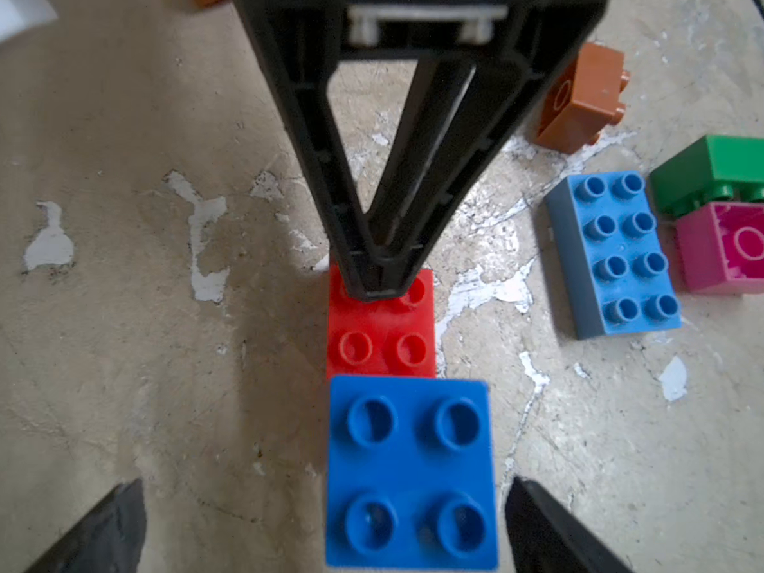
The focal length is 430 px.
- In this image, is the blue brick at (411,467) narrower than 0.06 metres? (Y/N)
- Y
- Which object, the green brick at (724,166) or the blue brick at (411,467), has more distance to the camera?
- The green brick
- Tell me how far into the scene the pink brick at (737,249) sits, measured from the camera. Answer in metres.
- 0.175 metres
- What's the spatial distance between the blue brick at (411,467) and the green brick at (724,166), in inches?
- 7.3 inches
